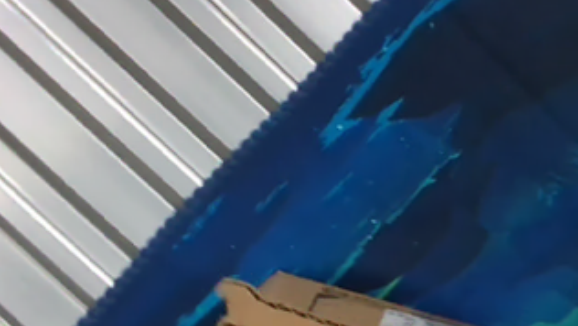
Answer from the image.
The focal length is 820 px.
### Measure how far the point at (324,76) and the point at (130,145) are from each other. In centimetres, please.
Approximately 12.1 cm.

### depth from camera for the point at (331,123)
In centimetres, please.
It's roughly 49.2 cm from the lens.

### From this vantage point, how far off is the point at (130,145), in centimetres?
Roughly 50.6 cm.

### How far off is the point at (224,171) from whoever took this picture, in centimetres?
It's 49.9 cm away.

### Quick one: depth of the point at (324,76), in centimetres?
49.3 cm from the camera.

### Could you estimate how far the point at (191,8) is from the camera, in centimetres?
That's 50.4 cm.

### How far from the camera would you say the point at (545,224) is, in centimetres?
Around 47.5 cm.

